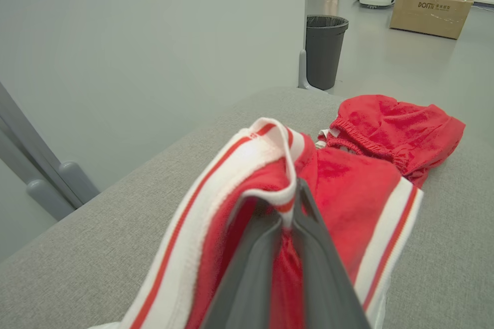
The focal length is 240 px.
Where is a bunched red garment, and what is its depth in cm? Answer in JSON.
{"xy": [399, 125], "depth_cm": 34.9}
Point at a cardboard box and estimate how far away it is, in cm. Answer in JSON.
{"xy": [432, 17], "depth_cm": 208.9}
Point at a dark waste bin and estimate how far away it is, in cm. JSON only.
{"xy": [326, 50], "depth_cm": 117.4}
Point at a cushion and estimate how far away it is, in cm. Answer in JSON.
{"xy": [469, 280], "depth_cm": 23.8}
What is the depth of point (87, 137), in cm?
57.8
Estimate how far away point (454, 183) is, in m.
0.335
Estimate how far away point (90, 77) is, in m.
0.531
